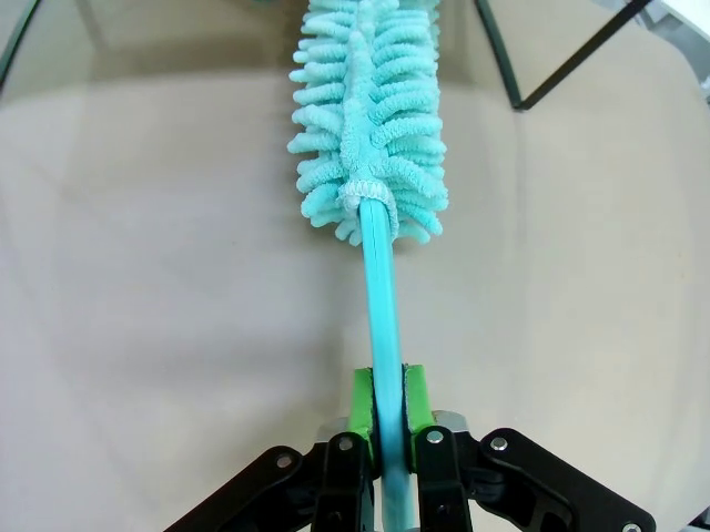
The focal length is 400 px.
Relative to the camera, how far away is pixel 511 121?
0.269 m

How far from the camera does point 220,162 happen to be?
213mm

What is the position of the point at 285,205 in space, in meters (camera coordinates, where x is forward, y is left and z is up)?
(0.218, 0.041, 0.037)

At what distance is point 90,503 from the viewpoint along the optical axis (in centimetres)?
16.1

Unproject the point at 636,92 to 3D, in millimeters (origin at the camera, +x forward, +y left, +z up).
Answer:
(327, -294, 193)

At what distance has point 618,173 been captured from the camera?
0.290 meters

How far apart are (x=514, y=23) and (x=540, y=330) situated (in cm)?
26.9

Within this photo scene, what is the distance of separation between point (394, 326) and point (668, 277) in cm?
30.8

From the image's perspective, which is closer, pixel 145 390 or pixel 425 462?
pixel 425 462

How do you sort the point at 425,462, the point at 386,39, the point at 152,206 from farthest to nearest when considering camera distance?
the point at 152,206 → the point at 386,39 → the point at 425,462

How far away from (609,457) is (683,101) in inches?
17.43

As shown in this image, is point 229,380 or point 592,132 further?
point 592,132

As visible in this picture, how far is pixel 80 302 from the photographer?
7.13 inches

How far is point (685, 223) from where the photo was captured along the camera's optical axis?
30.9 centimetres

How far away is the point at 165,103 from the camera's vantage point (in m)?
0.211

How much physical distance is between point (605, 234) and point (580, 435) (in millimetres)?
152

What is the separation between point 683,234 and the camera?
0.305m

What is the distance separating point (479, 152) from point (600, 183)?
0.117 m

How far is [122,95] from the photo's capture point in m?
0.205

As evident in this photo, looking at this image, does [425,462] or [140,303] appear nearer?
[425,462]

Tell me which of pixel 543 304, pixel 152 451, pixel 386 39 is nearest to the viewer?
pixel 386 39

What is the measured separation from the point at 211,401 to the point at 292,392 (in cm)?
4.3

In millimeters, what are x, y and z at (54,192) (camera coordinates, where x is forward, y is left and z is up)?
(186, 180, 48)
